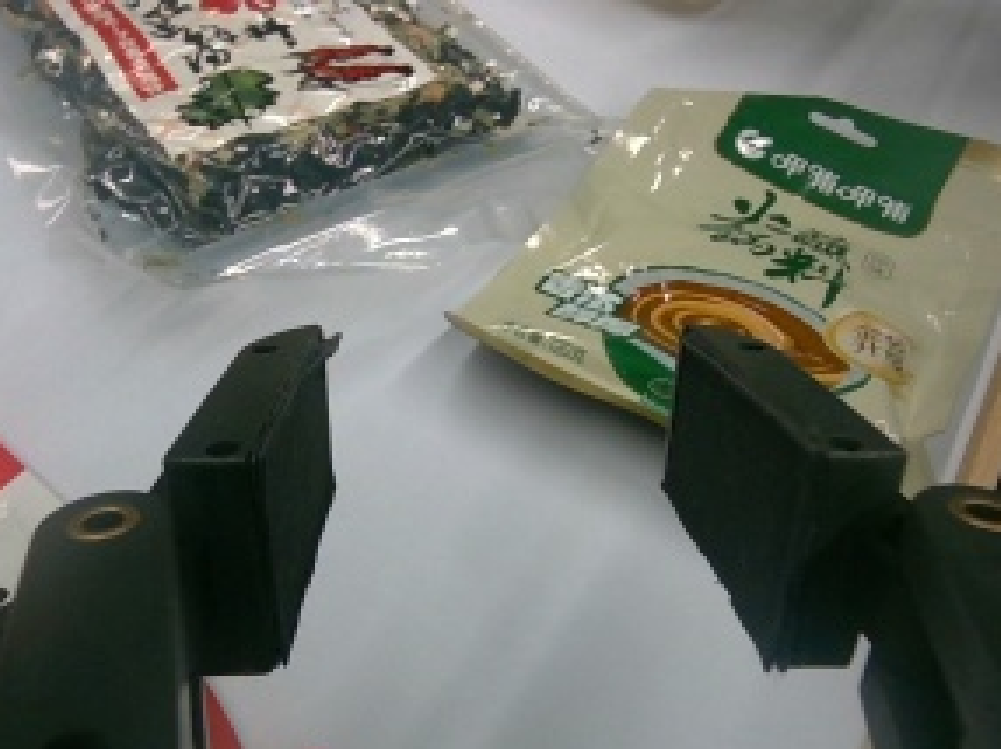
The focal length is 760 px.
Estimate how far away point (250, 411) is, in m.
0.086
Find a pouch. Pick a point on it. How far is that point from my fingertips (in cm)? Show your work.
Where the fingertips would meet: pixel (488, 387), depth ≈ 10.8 cm
Pouch: pixel (764, 246), depth ≈ 22.6 cm
Forward = object depth − fingertip depth = 22.6 − 10.8 = 11.8 cm
Right of the fingertips ≈ 8.8 cm
Down from the fingertips ≈ -4.7 cm
Distance = √(forward² + right² + down²) = √(11.8² + 8.8² + (-4.7)²) = 15.5 cm
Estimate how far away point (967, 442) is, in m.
0.207
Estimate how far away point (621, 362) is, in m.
0.196
